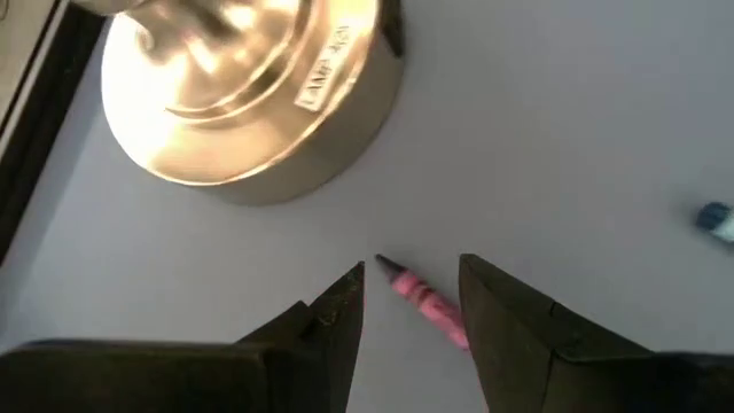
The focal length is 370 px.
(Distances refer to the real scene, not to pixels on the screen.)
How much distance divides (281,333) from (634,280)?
0.110m

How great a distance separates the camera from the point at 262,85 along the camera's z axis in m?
0.128

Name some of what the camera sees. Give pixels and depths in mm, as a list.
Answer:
- lone pink crayon (427,303): 129 mm

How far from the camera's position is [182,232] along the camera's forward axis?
0.582ft

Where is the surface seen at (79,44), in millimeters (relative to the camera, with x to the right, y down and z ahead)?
(-171, -98, 216)

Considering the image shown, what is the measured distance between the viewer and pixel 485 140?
0.138 m

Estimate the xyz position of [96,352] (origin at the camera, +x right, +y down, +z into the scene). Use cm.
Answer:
(-2.6, 1.4, 3.5)

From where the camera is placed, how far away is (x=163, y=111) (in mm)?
143

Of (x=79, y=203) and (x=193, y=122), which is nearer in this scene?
(x=193, y=122)

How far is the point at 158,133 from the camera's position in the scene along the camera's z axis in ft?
0.474

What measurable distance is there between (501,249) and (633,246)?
4.0cm

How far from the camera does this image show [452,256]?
0.134m

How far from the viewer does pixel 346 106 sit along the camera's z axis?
0.419 ft

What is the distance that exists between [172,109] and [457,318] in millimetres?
129

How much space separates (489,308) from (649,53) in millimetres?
110

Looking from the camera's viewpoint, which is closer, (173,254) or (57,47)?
(173,254)

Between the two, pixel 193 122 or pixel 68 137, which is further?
pixel 68 137

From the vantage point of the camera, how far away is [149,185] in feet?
0.623
